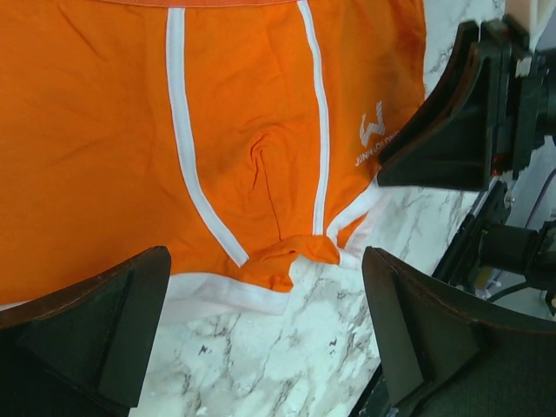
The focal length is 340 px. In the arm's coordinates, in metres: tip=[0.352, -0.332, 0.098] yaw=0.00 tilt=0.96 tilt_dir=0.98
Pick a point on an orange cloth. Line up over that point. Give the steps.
Orange cloth: pixel (215, 134)
Spot straight below the gripper: (195, 231)
Gap right in the image ≈ 0.012 m
Gap up in the image ≈ 0.058 m
Image right, in the arm's axes = (cos(yaw), sin(yaw)) = (cos(0.00), sin(0.00)) = (1.000, 0.000)
Image up, in the arm's axes = (-sin(yaw), cos(yaw)) = (0.000, 1.000)
Move = gap right × image right + gap up × image up = 0.012 × (1.000, 0.000) + 0.058 × (0.000, 1.000) = (0.012, 0.058) m
New position = tip + move = (0.352, -0.332) + (0.012, 0.058) = (0.364, -0.274) m
Distance to move = √(0.012² + 0.058²) = 0.059 m
Lined up before the move (within 0.02 m)? 0.059 ≥ 0.02, so no
